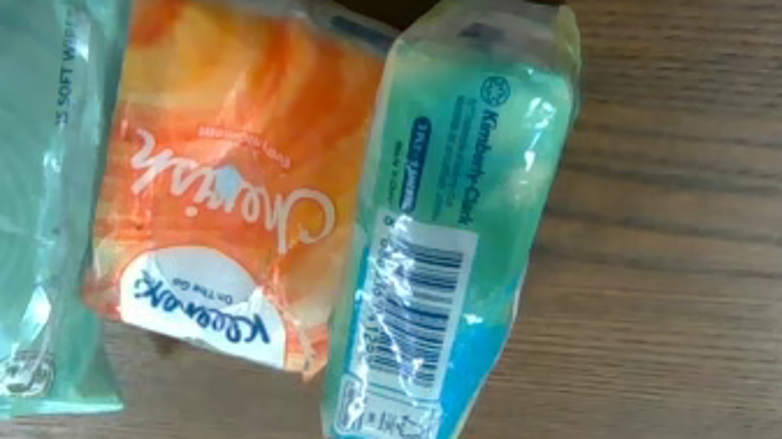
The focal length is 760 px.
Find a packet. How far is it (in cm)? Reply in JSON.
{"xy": [479, 101], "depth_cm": 10.3}
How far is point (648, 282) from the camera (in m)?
0.17
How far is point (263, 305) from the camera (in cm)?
14.9
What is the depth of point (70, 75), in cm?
13.1
